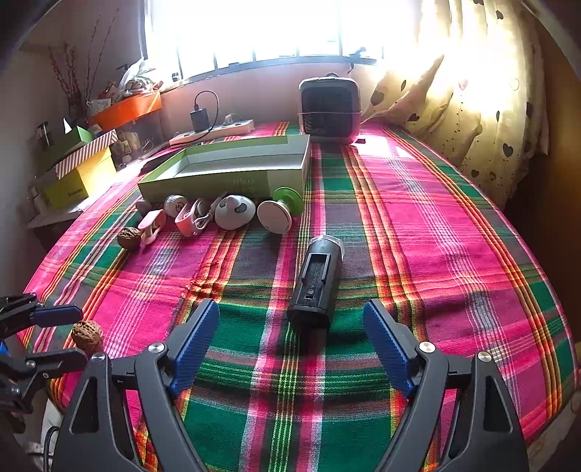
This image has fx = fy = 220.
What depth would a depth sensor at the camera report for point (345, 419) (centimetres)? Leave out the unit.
8.6
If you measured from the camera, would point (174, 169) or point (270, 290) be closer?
point (270, 290)
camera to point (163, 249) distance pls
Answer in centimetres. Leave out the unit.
20.5
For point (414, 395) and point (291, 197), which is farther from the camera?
point (291, 197)
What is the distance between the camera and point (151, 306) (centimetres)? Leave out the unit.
15.1
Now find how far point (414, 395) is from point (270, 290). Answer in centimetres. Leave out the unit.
12.0
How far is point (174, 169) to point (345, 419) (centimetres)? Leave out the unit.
41.6
